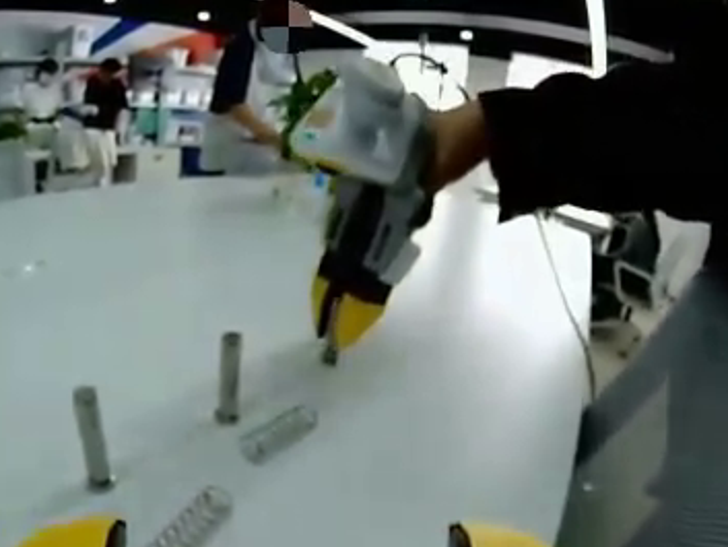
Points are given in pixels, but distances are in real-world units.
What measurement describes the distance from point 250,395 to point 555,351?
344 mm

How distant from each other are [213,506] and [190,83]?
4.724 meters

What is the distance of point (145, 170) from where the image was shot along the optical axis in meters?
2.895

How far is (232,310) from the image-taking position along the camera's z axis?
0.409 meters

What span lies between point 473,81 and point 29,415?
5335mm

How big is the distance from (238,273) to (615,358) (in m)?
2.951

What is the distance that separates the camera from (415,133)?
264mm

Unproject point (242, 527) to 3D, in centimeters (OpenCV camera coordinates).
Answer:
(-5.5, 11.9, 17.5)

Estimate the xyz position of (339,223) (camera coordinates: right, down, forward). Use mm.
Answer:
(-19, -38, 334)

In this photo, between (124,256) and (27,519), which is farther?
(124,256)

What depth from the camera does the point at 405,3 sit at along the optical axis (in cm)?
441.1

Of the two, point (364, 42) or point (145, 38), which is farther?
point (364, 42)

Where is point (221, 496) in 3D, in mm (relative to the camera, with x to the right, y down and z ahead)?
(-68, 110, 188)

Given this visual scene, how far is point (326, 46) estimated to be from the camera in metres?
5.265

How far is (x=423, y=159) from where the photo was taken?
27.9 centimetres

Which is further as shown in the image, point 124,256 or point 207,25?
point 207,25

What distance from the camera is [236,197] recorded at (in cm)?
106.9

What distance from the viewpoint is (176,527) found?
161 millimetres

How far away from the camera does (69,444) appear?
192 millimetres

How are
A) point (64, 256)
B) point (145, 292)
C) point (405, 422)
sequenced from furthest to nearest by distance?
point (64, 256), point (145, 292), point (405, 422)

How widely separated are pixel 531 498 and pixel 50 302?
44.8 centimetres

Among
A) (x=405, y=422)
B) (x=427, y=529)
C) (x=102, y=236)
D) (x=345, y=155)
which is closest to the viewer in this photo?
(x=427, y=529)

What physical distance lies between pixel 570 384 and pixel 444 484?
0.706 feet
